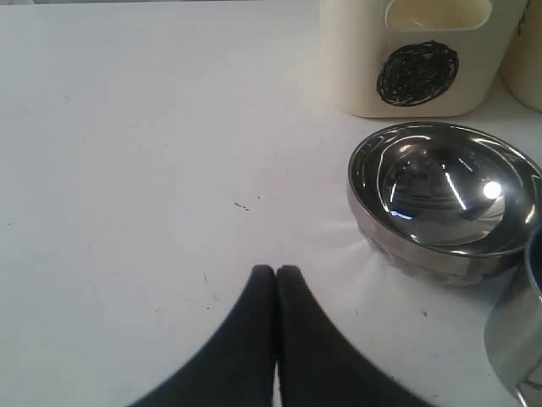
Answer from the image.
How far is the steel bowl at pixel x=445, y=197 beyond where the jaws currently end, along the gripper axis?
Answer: It's 14.2 centimeters.
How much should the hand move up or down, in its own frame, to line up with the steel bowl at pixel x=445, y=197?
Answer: Move 2.8 centimeters down.
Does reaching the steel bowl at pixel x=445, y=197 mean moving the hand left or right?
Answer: Looks like right.
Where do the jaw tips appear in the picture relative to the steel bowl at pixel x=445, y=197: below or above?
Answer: In the picture, the jaw tips are below the steel bowl at pixel x=445, y=197.
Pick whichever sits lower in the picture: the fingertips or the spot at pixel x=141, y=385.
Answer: The spot at pixel x=141, y=385 is lower in the picture.
